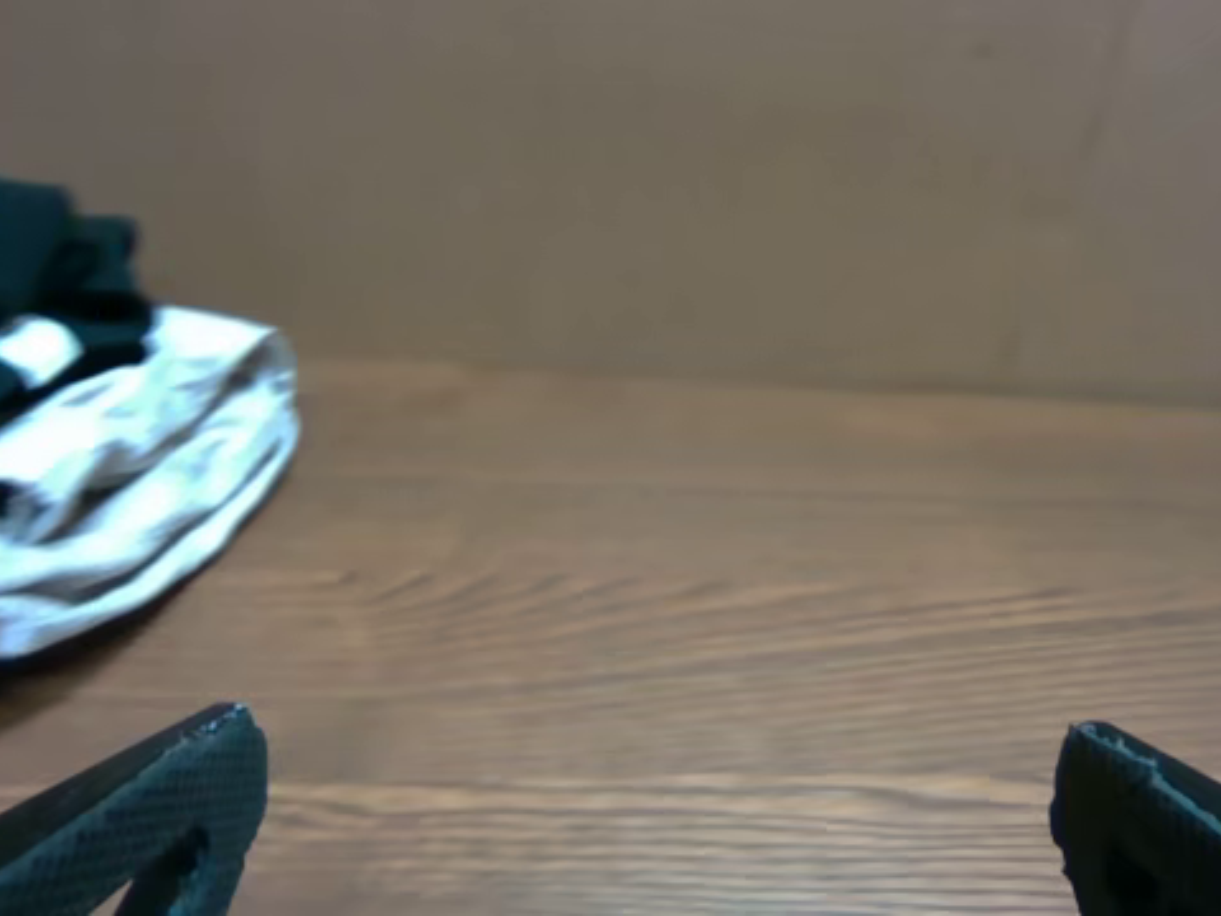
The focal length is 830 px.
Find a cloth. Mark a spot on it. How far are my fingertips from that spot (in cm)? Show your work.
Where the fingertips would meet: pixel (658, 752), depth ≈ 9.5 cm
Cloth: pixel (29, 535), depth ≈ 29.6 cm
Ahead = object depth − fingertip depth = 29.6 − 9.5 = 20.1 cm
Right of the fingertips ≈ -23.0 cm
Down from the fingertips ≈ -0.6 cm
Straight-line distance = √(ahead² + right² + down²) = √(20.1² + (-23.0)² + (-0.6)²) = 30.6 cm
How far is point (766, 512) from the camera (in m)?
0.478
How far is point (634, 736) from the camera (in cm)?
32.2
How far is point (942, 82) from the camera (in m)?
0.541
